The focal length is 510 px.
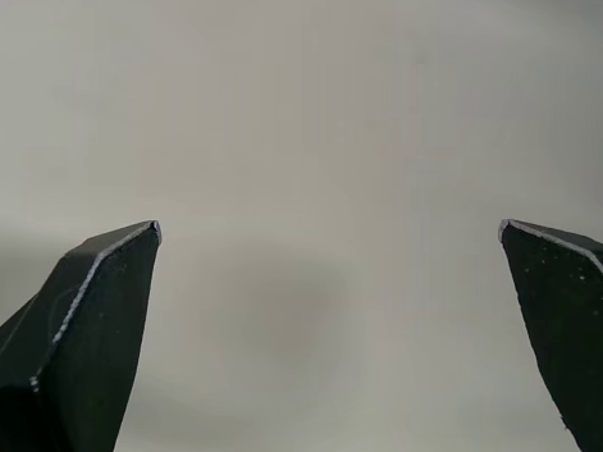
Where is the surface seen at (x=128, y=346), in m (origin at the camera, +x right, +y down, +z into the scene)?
(-0.029, 0.020, 0.084)

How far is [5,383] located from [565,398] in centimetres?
7.9

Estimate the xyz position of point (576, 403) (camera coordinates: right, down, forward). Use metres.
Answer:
(0.042, 0.027, 0.077)

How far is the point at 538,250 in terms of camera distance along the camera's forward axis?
3.51 inches

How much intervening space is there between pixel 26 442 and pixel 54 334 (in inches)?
0.50

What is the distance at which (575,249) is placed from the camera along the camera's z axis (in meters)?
0.078

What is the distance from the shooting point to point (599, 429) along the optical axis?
7.2 centimetres

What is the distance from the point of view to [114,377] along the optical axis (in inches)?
3.02

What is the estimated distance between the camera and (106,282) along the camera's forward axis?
74 mm

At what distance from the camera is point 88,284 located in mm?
69

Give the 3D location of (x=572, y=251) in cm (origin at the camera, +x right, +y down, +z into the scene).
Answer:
(4.2, 0.4, 7.8)

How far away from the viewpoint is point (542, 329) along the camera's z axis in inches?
3.41

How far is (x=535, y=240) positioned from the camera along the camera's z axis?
9.0 centimetres

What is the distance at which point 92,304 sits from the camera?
6.9cm
